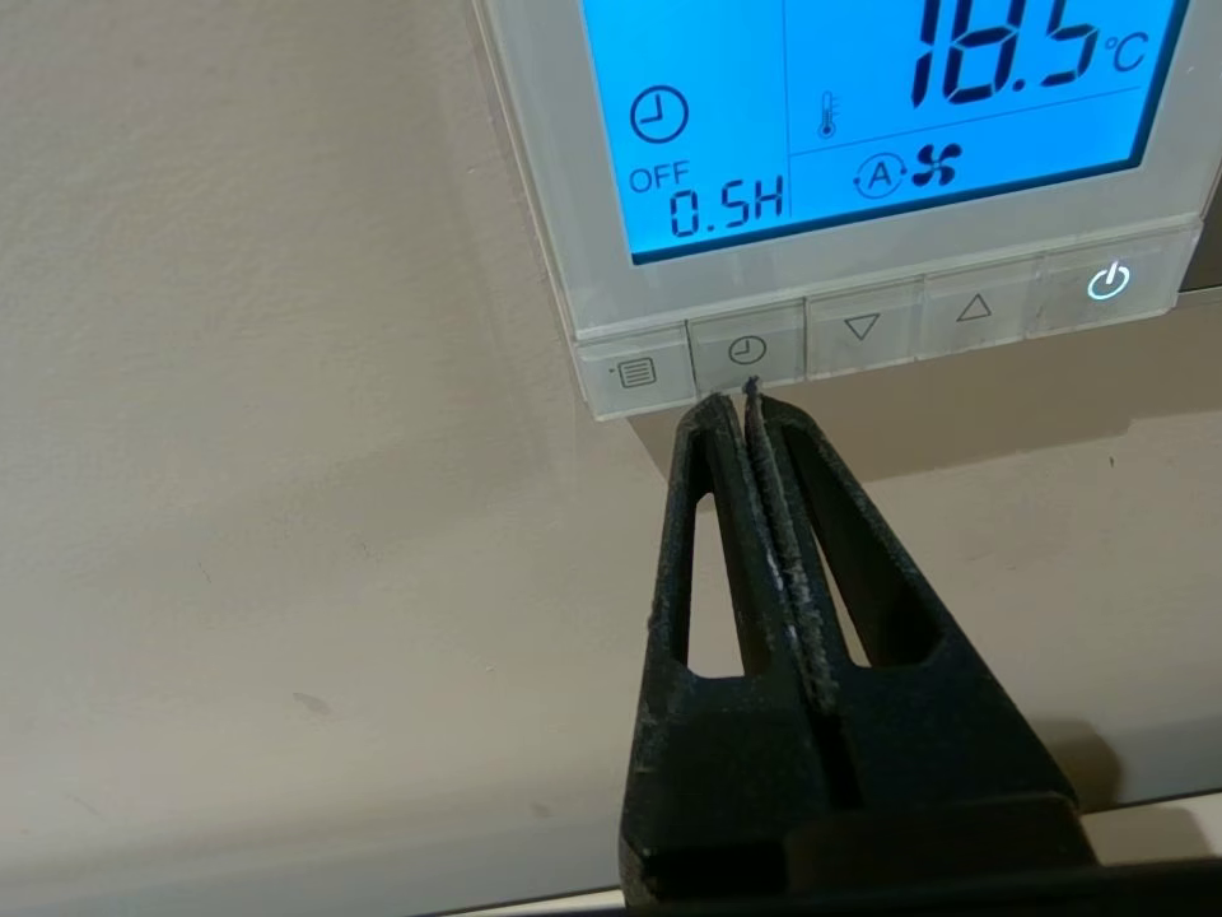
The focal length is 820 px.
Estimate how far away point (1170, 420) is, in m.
0.171
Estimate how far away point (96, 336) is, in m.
0.144
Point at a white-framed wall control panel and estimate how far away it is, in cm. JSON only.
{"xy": [1214, 77], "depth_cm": 9.1}
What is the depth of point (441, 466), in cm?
16.9
